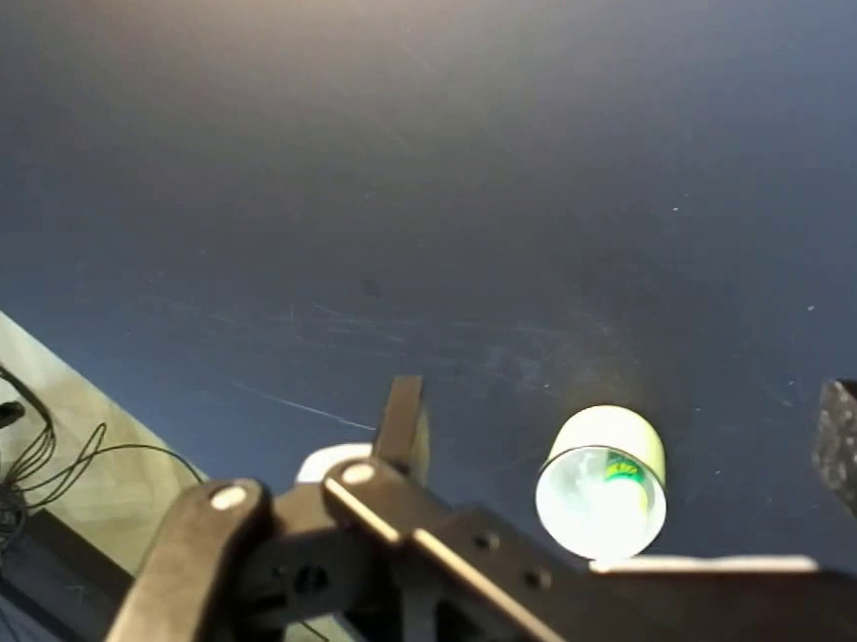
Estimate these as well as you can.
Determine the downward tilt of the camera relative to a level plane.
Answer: Approx. 65°
